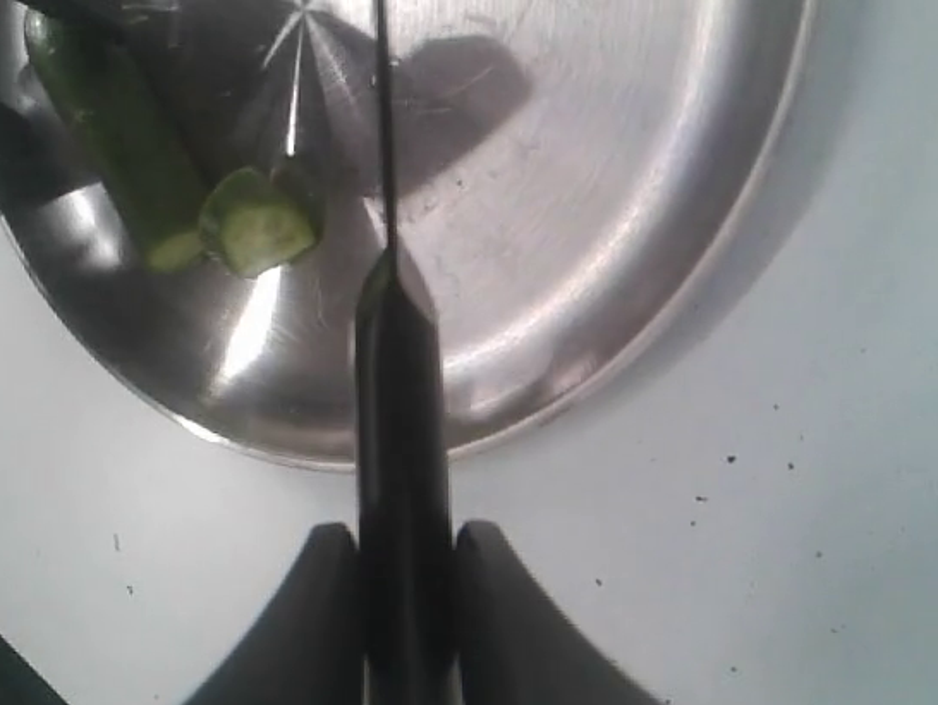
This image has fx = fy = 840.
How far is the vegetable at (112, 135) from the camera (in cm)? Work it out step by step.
True span: about 2.5 cm
Opposite edges: (86, 151), (160, 107)
Apparent span = sqrt((160 - 86)^2 + (151 - 107)^2) = 86 px
Depth = focal length * true span / apparent span = 840 * 2.5 / 86 = 24.4 cm
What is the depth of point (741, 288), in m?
0.203
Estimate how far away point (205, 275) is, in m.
0.273
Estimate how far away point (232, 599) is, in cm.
30.2
